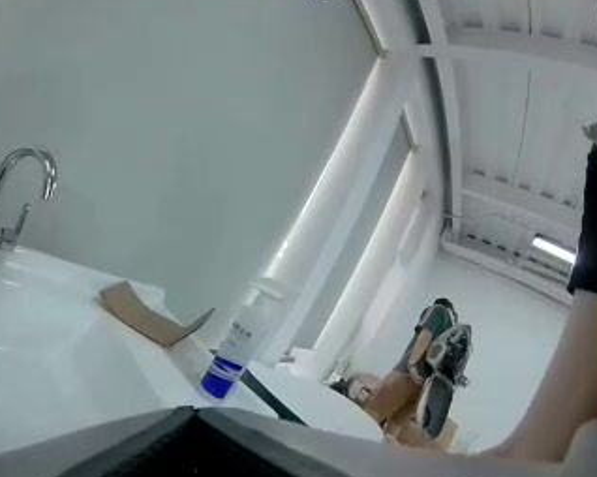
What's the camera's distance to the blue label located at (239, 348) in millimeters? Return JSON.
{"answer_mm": 452}
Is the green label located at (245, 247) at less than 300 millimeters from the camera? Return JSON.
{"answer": null}
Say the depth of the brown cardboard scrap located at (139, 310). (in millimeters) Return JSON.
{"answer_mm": 587}
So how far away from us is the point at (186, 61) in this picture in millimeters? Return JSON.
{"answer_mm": 818}
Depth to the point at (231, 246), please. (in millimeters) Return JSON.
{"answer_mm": 1267}
